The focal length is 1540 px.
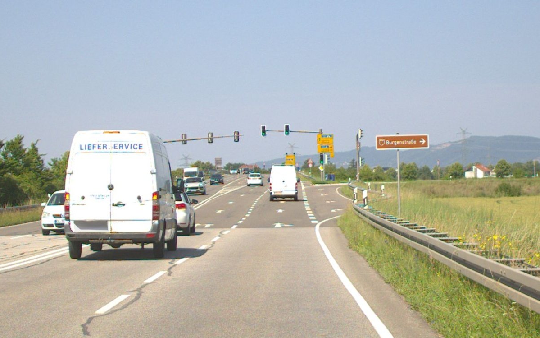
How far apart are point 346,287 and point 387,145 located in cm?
2112

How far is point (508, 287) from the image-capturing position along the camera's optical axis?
46.0 ft

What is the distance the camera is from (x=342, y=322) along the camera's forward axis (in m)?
16.9

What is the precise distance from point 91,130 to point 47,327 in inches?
571

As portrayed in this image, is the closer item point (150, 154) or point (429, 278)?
point (429, 278)

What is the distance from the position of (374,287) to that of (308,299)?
245 centimetres

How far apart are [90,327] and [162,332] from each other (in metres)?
0.96

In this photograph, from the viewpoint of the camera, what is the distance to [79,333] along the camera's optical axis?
51.9ft

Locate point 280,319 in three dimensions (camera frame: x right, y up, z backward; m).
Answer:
(0.11, -1.67, -17.23)

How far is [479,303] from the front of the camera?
16.8 metres

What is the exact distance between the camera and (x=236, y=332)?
1581 centimetres

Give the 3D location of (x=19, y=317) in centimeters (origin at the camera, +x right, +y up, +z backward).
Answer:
(-288, -169, -1776)

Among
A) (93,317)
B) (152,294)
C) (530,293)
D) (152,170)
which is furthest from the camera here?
(152,170)

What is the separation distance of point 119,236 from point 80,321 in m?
13.4

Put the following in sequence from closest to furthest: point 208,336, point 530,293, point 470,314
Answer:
point 530,293, point 208,336, point 470,314

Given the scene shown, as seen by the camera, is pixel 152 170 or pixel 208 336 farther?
pixel 152 170

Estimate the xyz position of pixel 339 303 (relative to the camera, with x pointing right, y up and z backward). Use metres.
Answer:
(0.88, -1.70, -19.54)

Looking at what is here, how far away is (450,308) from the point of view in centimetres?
1768

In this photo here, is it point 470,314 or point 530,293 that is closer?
point 530,293

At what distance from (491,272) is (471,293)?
0.70 metres

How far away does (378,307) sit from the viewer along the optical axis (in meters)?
18.9

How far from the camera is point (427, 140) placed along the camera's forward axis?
43.7 m

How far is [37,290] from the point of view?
22.0m
